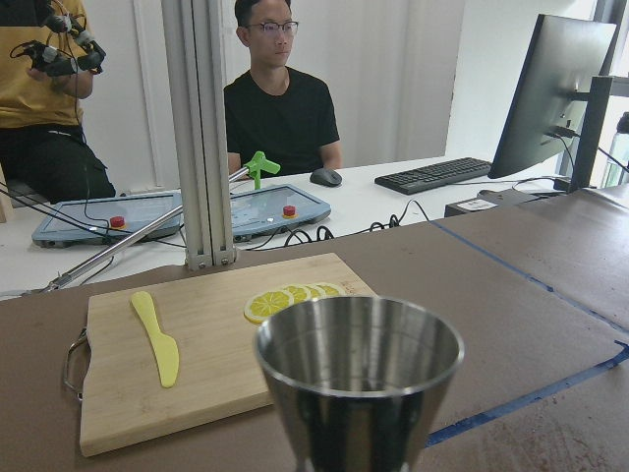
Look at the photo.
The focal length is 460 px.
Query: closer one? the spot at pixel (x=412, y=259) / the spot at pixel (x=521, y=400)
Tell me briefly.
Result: the spot at pixel (x=521, y=400)
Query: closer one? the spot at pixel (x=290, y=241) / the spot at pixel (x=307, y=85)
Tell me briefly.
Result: the spot at pixel (x=290, y=241)
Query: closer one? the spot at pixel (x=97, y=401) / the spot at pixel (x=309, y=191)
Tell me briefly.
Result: the spot at pixel (x=97, y=401)
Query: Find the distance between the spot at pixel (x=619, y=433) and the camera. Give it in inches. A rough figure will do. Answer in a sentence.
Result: The depth is 15 in.
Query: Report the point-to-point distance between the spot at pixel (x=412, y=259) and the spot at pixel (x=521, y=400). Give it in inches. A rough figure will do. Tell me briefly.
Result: Around 12 in.
